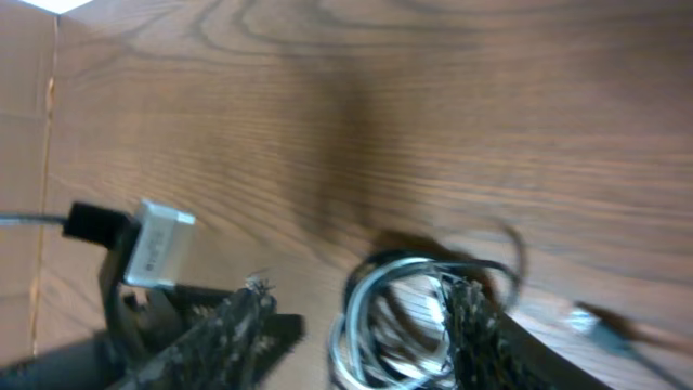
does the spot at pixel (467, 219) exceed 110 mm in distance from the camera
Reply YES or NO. YES
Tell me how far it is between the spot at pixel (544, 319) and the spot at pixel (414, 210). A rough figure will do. about 114 mm
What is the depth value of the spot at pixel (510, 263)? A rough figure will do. about 239 mm
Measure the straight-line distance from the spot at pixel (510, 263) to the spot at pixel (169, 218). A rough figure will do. about 217 mm
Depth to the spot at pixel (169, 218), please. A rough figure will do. about 189 mm
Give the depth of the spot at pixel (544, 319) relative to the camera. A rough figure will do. about 227 mm
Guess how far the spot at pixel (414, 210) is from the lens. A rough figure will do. about 280 mm
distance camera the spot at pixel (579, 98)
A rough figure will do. about 219 mm
